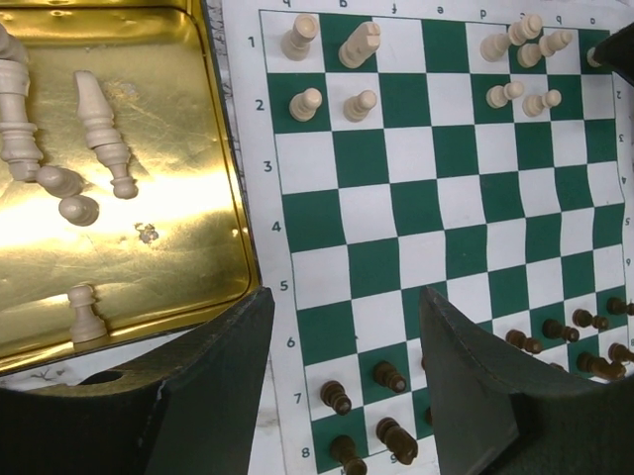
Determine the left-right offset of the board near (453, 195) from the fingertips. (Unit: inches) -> 2.8 right
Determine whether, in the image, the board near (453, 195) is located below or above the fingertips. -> above
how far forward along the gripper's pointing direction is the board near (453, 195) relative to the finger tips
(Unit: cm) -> 14.4
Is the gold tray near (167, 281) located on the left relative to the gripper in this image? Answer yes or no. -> yes
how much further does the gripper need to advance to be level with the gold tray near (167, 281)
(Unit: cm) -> 5.7
